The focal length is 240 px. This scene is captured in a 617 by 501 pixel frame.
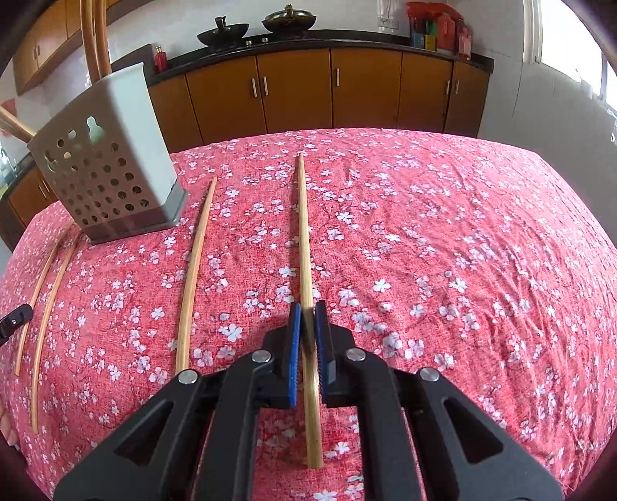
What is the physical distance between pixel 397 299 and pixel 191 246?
14.7 cm

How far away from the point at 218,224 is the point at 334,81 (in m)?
1.201

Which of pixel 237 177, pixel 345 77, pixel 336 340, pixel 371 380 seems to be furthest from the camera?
pixel 345 77

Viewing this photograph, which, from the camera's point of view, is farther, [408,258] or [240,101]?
[240,101]

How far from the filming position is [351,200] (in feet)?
0.616

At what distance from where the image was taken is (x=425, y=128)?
4.107 ft

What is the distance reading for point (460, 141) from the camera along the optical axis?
0.927 feet

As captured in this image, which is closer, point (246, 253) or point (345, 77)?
point (246, 253)

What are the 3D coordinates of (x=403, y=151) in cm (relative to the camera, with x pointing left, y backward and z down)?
(-11.2, -24.6, -11.6)

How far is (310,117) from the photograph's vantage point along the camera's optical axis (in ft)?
3.771

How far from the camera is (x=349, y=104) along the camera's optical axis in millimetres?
1108

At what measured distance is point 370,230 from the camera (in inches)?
6.53

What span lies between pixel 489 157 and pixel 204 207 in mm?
373

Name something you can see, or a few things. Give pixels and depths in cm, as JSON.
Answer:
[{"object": "spare stick", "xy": [195, 270], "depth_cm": 14.4}]

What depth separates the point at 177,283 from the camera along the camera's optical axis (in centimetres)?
14.3

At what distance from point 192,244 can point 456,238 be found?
200 millimetres

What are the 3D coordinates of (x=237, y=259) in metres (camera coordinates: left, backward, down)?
(0.047, -0.153, 0.006)

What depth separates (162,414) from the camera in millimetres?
46
